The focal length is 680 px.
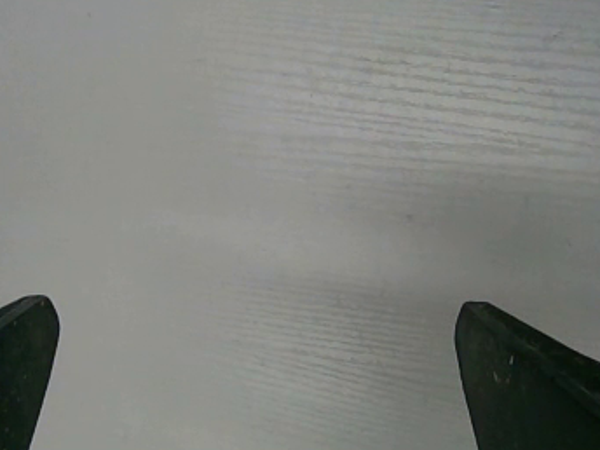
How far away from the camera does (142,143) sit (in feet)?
0.979

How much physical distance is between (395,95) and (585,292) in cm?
10.4

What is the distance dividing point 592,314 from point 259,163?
14.3 cm

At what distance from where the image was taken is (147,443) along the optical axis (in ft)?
1.020

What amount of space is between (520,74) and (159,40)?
14.9 cm

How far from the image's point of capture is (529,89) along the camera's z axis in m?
0.257

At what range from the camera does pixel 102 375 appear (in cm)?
31.4

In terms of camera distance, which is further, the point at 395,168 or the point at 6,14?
the point at 6,14

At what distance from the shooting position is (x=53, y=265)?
31.6cm

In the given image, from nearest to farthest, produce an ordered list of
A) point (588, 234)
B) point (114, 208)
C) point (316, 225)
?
point (588, 234) → point (316, 225) → point (114, 208)

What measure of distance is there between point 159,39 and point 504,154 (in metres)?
0.151

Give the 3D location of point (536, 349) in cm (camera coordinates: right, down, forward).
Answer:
(3.8, 2.0, 11.1)

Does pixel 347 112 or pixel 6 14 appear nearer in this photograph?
pixel 347 112

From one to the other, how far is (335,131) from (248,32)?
0.055 m

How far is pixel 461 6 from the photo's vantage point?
0.261 m

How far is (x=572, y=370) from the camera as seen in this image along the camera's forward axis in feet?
0.333

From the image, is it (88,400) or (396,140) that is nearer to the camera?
(396,140)

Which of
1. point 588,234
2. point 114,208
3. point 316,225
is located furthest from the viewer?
point 114,208

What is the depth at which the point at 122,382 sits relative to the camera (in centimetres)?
31.1

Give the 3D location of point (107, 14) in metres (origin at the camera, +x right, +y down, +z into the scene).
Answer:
(-0.085, -0.092, 0.298)

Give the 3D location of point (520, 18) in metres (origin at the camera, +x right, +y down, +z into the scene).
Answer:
(0.082, -0.077, 0.256)

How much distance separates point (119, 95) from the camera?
11.79 inches

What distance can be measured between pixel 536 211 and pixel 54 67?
8.52 inches
